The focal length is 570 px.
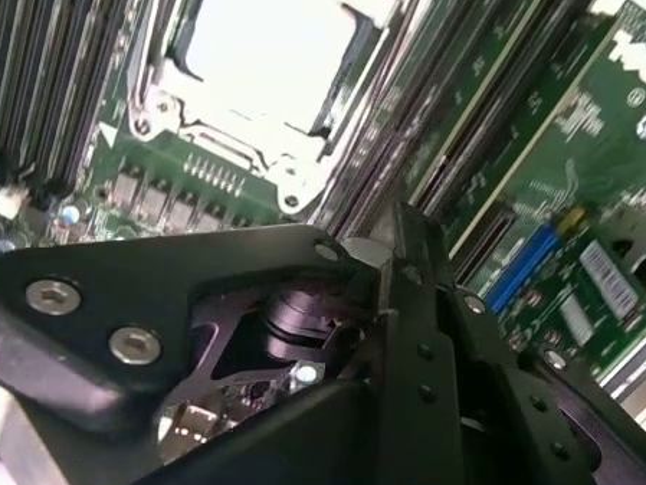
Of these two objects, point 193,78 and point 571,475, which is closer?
point 571,475

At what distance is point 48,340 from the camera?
0.070m

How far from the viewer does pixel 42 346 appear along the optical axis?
0.226 ft

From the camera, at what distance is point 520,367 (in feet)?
0.394

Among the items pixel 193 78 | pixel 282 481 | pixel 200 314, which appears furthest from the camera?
pixel 193 78

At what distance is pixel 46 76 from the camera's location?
195mm

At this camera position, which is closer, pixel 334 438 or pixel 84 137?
pixel 334 438

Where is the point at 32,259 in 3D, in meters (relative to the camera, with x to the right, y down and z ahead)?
(-0.039, 0.002, 0.080)

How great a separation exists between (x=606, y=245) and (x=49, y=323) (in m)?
0.152

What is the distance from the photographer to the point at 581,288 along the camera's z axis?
0.550ft

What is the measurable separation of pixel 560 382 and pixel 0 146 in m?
0.194

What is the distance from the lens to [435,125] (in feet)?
0.617

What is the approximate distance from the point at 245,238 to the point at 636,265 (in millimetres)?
114

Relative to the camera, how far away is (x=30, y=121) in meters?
0.203

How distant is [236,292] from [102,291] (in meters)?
0.023

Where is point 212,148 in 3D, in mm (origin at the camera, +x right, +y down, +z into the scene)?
(-37, -32, 199)

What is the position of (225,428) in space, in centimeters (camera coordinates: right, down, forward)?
(-4.2, 8.0, 24.5)

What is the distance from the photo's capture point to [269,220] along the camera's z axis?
21.3cm

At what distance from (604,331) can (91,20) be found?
0.588 ft

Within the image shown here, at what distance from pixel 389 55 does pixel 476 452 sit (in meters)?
0.129

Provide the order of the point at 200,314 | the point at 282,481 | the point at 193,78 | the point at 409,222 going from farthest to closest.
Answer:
the point at 193,78 > the point at 409,222 > the point at 200,314 > the point at 282,481

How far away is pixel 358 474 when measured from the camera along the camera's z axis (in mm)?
71

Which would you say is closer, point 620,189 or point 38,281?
point 38,281
